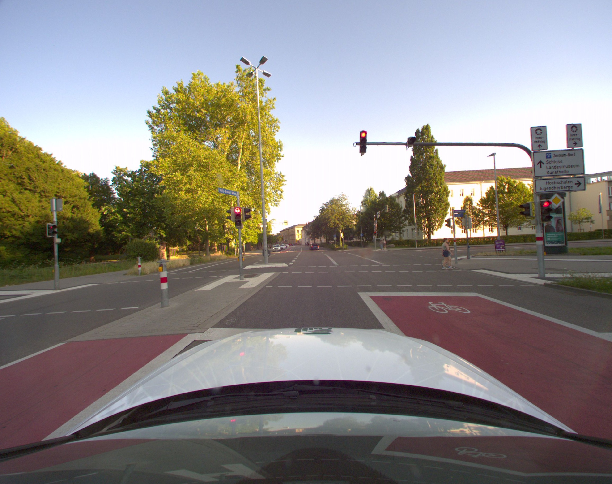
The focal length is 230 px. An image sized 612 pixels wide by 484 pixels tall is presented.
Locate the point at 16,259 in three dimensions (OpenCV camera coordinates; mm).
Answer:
(-30445, 1917, 23711)

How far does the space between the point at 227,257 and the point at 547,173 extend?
30.3m

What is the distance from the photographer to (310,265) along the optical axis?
15834 mm

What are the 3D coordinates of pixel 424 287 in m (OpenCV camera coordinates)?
(3.75, 1.53, 7.52)

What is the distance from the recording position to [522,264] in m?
12.3

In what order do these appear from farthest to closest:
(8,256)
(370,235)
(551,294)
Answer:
(370,235) → (8,256) → (551,294)

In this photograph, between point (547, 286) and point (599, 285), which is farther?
point (547, 286)

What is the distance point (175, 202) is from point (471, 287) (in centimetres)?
2625

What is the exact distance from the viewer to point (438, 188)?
41867mm

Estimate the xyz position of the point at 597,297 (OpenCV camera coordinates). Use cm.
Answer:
(761, 149, 607)

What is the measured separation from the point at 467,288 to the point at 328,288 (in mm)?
4427

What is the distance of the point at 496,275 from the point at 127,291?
15.5 m

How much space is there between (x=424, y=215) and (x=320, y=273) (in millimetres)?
33857

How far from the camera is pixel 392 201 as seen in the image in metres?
45.5

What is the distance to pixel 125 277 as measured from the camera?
15.1 m

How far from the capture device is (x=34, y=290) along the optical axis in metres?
11.0

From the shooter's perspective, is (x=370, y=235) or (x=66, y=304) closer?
(x=66, y=304)

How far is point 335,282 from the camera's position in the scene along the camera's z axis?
876 cm

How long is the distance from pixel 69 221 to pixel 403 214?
5284cm

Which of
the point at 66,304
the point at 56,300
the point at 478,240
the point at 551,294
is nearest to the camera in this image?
the point at 551,294

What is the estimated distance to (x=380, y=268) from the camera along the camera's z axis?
13.2 metres

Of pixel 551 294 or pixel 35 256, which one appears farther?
pixel 35 256

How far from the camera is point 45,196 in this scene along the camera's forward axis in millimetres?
26797
